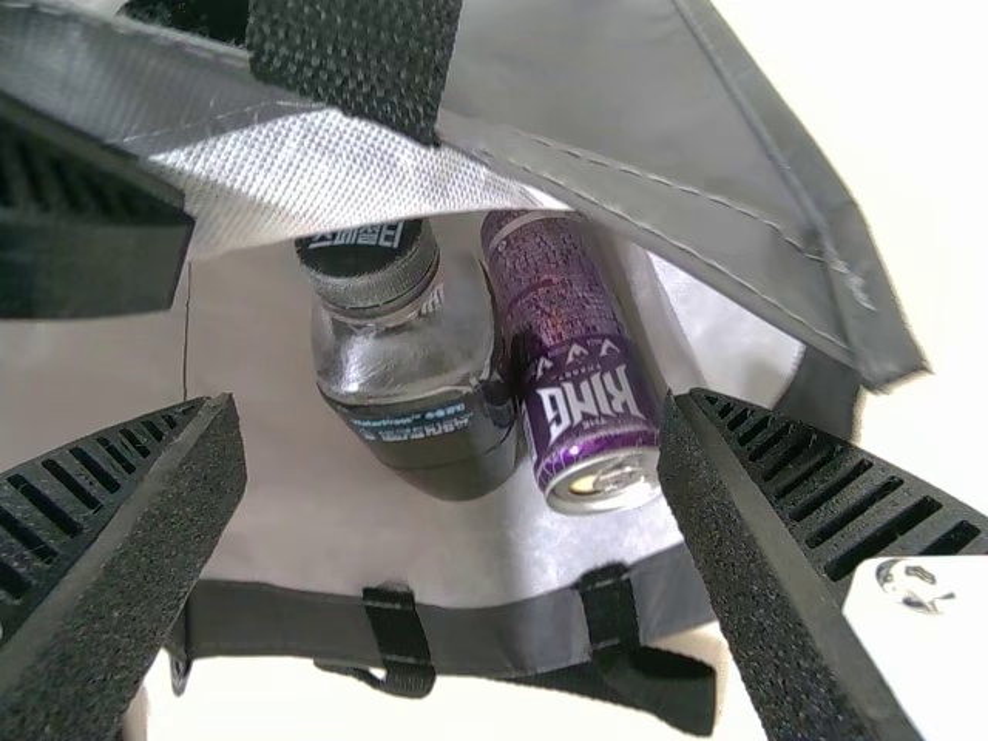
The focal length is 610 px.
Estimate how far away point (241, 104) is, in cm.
10.1
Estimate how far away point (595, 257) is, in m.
0.276
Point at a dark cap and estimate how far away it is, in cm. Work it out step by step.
Position in the image: (365, 266)
Edge pixels: (314, 281), (437, 259)
Size in pixels = sqrt((437 - 314)^2 + (281 - 259)^2) = 125 px
Actual size: about 3.9 cm
Distance = focal length * actual size / size in pixels = 610 * 3.9 / 125 = 19.0 cm
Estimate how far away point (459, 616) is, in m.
0.270
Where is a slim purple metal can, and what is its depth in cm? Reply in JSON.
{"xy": [578, 354], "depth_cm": 24.6}
